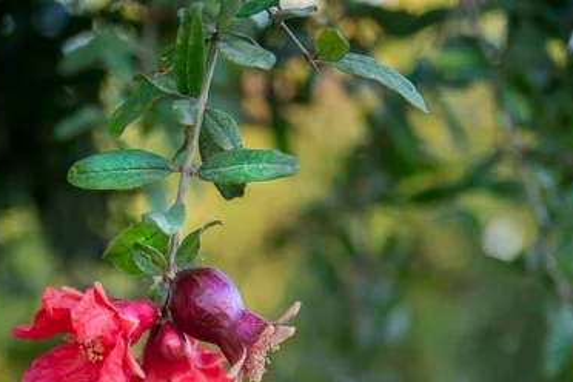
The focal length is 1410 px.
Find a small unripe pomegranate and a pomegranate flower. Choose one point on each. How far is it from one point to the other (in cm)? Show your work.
Small unripe pomegranate: at (227, 321), depth ≈ 47.7 cm
Pomegranate flower: at (85, 351), depth ≈ 48.7 cm
Offset across the image ≈ 4.9 cm
Depth offset = 48.7 - 47.7 = 1.0 cm
Total distance = √(offset across the image² + depth offset²) = √(4.9² + 1.0²) = 5.0 cm
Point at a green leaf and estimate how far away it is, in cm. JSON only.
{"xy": [117, 170], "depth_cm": 49.1}
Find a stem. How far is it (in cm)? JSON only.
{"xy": [194, 142], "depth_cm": 48.4}
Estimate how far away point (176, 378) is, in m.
0.484
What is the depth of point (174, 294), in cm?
48.4
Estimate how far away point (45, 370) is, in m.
0.491
